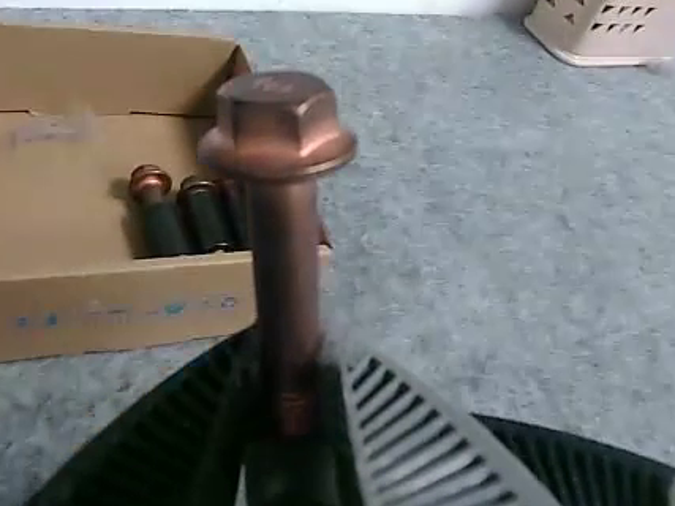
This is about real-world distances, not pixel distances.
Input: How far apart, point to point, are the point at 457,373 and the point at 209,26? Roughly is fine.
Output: 10 in.
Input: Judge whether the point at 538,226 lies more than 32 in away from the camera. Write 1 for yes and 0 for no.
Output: 0
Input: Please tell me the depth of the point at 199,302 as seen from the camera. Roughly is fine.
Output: 10 in.
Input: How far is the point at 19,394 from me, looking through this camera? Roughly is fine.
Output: 10 in.
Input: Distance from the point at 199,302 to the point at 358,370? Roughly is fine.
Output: 6 in.
